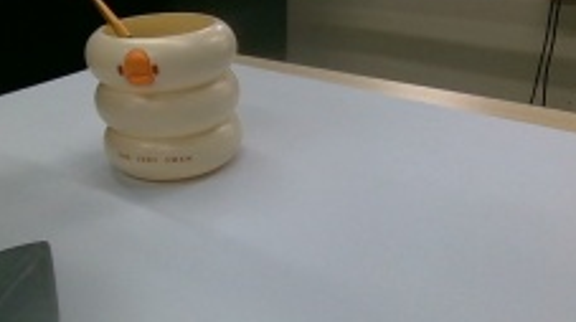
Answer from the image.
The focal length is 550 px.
1. Would a 5 cm slot accommodate the cream holder located at (161, 69) widthwise?
No
